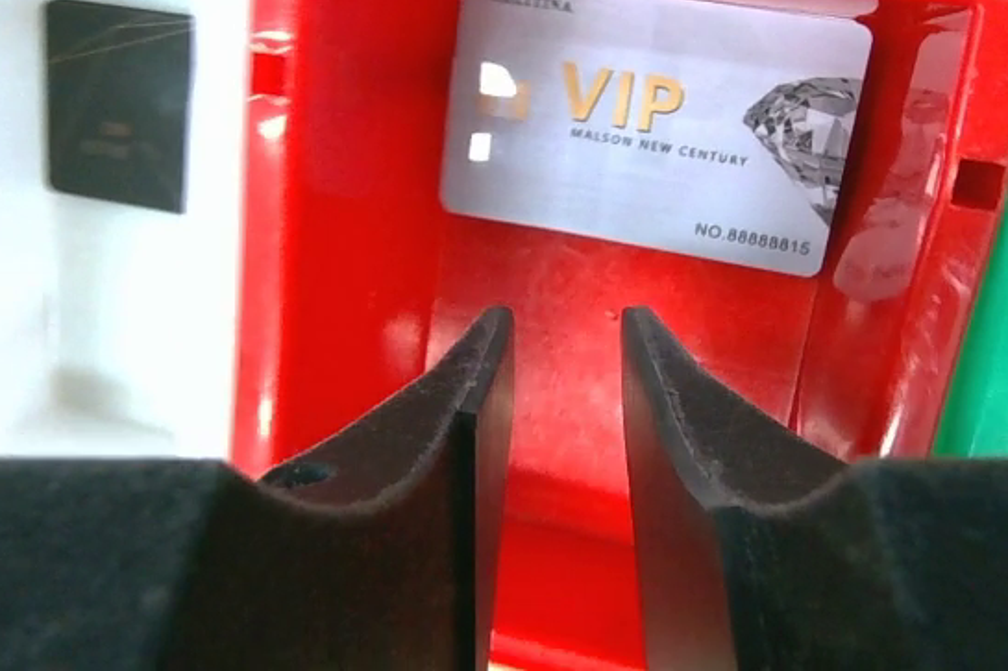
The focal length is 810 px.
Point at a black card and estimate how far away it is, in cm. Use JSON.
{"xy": [117, 47], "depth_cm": 22.4}
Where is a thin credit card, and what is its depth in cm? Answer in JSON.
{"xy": [650, 121], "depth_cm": 17.9}
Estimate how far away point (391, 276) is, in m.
0.184
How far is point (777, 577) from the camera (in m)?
0.050
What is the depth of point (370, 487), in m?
0.069
